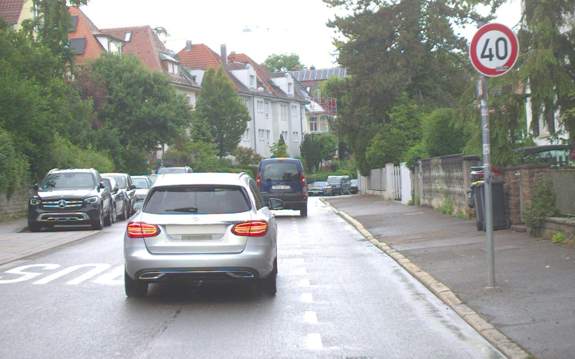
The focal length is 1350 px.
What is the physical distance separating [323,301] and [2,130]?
26.8 meters

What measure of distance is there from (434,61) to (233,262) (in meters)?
50.2

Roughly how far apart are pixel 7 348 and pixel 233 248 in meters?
3.84

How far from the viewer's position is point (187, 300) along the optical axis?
49.3ft

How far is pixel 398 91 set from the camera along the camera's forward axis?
63.9 metres

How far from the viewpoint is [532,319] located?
12.2 m

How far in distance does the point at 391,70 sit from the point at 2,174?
85.8 feet

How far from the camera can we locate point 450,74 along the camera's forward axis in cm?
6732

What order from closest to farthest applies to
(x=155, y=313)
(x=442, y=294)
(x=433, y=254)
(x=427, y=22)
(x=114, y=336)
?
(x=114, y=336) → (x=155, y=313) → (x=442, y=294) → (x=433, y=254) → (x=427, y=22)

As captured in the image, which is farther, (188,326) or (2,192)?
(2,192)

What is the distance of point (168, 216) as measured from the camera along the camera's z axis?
1465 centimetres

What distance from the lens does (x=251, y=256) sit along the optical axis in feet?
48.0

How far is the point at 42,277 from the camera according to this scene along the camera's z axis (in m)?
18.3

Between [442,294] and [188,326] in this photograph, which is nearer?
[188,326]

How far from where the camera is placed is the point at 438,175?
4064cm

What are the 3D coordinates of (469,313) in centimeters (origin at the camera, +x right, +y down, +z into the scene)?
(178, 131, 1324)

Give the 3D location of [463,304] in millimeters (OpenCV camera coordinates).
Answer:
(1844, 1296, 14153)

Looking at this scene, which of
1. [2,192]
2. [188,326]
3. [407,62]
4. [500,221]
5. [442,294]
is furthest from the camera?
[407,62]

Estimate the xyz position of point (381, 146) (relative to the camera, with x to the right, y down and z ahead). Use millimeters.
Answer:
(4181, -1462, 59890)

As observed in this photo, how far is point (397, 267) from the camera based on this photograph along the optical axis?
19874mm

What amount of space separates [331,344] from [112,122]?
61.4 metres

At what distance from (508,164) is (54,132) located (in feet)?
91.9

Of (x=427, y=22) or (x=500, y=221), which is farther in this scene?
(x=427, y=22)
